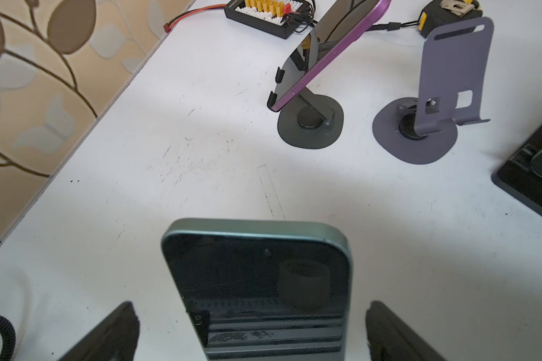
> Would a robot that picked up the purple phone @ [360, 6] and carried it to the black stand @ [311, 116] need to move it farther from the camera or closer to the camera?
farther
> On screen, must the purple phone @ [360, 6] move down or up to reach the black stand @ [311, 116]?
down
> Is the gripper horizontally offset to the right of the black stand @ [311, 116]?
no
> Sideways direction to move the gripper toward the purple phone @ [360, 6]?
right
